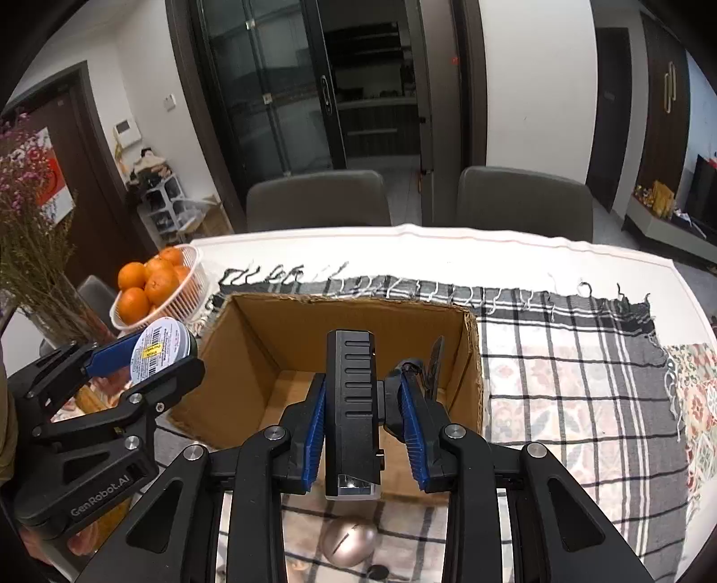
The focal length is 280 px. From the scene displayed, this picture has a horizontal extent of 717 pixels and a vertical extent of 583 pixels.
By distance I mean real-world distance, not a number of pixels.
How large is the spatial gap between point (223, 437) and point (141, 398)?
184 mm

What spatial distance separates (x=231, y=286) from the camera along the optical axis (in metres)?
0.517

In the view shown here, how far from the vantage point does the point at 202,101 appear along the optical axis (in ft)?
3.480

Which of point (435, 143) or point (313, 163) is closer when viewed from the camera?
point (435, 143)

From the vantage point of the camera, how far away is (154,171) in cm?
122.2

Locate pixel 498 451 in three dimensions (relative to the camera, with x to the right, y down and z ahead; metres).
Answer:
(0.041, 0.043, 0.069)

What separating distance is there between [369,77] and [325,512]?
144.63 inches

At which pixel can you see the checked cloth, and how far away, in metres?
(560, 359), 0.311 metres

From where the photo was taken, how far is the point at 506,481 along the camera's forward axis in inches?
2.39

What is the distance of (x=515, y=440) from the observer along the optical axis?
0.840ft

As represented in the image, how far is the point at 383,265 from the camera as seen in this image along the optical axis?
1.614 feet

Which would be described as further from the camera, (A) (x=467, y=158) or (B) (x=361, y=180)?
(A) (x=467, y=158)

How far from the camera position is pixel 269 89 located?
41.73 inches

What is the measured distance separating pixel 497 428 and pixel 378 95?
3.550 m

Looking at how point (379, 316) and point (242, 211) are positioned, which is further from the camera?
point (242, 211)

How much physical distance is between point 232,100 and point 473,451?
1791 mm

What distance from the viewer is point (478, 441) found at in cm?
6.8

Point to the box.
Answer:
(359, 324)

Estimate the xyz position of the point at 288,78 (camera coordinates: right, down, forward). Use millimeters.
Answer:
(-380, -1176, 1007)
